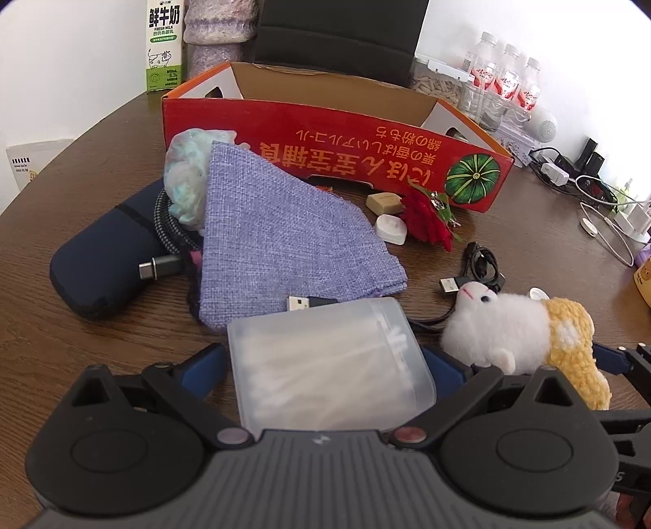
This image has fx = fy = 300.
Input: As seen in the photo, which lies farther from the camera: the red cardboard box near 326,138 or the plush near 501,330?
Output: The more distant is the red cardboard box.
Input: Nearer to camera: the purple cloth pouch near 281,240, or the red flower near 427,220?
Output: the purple cloth pouch
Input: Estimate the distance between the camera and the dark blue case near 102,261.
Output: 5.8 in, roughly.
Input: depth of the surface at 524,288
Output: Maybe 9.5 in.
